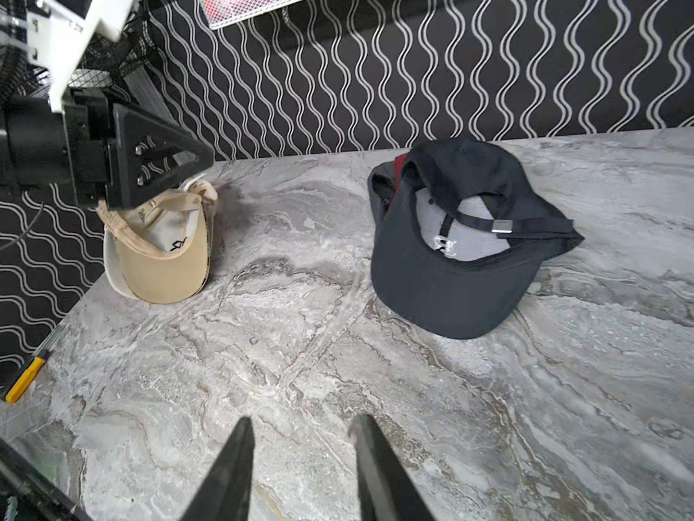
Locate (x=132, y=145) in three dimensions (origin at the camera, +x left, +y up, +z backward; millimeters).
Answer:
(164, 82, -224)

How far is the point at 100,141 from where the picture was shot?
0.695 ft

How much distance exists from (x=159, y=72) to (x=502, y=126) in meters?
0.823

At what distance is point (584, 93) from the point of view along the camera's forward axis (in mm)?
569

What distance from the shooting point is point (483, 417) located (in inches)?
13.94

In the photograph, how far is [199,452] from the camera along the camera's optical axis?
384mm

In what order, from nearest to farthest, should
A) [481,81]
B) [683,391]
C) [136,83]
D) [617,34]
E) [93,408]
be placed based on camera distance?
1. [683,391]
2. [93,408]
3. [617,34]
4. [481,81]
5. [136,83]

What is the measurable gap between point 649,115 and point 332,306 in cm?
57.9

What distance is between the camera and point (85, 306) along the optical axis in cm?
61.6

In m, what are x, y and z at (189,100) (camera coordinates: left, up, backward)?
(0.429, 0.402, -0.810)

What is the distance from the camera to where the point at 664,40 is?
501mm

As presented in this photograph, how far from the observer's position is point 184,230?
627mm

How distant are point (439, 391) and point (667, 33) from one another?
557mm

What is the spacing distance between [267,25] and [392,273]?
54.7 centimetres

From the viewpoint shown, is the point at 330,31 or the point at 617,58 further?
the point at 330,31

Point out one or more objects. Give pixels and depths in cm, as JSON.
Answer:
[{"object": "beige cap", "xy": [166, 267], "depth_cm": 56.9}, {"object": "thin strap", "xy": [534, 225], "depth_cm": 40.1}]

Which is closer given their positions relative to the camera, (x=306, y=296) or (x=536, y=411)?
(x=536, y=411)

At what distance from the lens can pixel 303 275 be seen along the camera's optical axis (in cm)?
53.4
